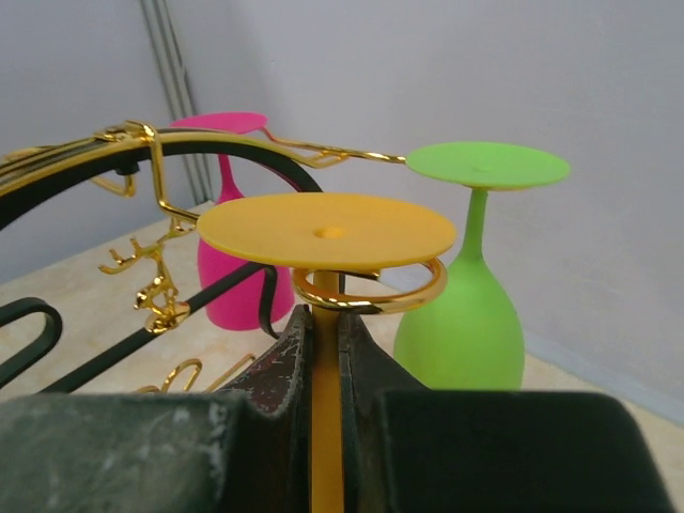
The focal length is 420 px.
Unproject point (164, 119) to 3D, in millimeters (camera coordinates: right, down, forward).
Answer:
(-328, -259, 766)

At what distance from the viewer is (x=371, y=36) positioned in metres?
0.45

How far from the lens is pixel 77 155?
14.8 centimetres

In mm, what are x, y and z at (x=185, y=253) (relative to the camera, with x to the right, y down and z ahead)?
(-246, -10, 657)

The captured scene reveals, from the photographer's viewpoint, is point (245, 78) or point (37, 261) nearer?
point (245, 78)

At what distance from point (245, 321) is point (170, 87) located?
56.9 centimetres

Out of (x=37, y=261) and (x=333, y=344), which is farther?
(x=37, y=261)

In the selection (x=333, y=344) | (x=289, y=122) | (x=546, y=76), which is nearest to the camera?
(x=333, y=344)

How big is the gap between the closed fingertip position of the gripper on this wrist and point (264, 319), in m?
0.13

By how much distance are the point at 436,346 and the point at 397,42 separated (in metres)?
0.34

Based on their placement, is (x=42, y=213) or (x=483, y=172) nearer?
(x=483, y=172)

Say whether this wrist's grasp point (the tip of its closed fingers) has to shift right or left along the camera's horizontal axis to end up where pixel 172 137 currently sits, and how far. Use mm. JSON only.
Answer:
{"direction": "left", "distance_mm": 65}

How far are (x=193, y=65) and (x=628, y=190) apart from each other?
676 mm

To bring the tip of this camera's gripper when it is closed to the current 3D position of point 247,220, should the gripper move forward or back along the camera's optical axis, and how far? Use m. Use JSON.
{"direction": "back", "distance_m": 0.024}

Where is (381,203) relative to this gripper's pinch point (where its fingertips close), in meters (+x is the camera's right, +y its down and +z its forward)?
(0.017, -0.040, -0.004)

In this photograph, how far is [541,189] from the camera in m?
0.39

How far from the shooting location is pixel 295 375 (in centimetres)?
8.7

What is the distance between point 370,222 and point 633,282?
0.34 metres

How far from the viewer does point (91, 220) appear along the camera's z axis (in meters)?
0.74

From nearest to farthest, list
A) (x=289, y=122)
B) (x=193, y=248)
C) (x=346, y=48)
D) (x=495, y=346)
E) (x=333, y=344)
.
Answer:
(x=333, y=344), (x=495, y=346), (x=346, y=48), (x=289, y=122), (x=193, y=248)

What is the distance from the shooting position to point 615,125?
1.072ft

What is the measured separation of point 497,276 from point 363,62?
283 millimetres

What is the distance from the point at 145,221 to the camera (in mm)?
808

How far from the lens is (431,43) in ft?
1.33

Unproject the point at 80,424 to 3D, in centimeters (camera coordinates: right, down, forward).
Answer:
(-2.0, 1.3, 3.2)

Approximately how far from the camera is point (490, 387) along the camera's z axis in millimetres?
220

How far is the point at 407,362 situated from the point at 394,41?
1.127 feet
